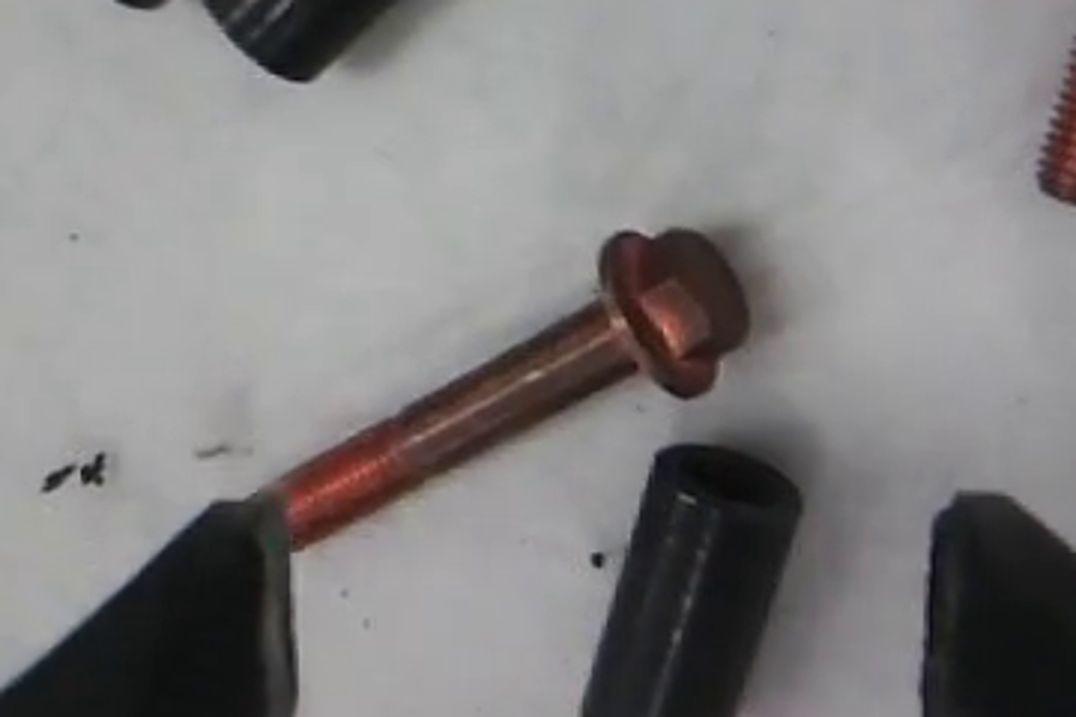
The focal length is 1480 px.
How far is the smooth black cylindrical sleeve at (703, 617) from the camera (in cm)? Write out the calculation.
Actual size ≈ 1.6 cm
Edge pixels: (621, 591), (760, 635)
Apparent size = √((760 - 621)² + (635 - 591)²) = 146 px
Distance from the camera = focal length × actual size / apparent size = 1480 × 1.6 / 146 = 16.2 cm
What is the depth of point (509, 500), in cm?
18.5
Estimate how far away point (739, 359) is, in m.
0.17
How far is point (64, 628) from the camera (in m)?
0.21
